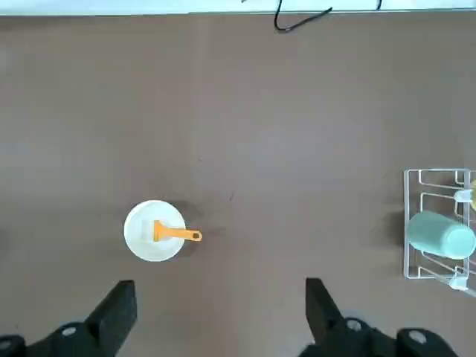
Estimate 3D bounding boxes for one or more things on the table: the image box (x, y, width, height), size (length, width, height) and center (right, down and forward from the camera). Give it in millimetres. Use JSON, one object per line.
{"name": "white plate", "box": [123, 200, 63, 62], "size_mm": [116, 113, 42], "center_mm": [-166, 103, 579]}

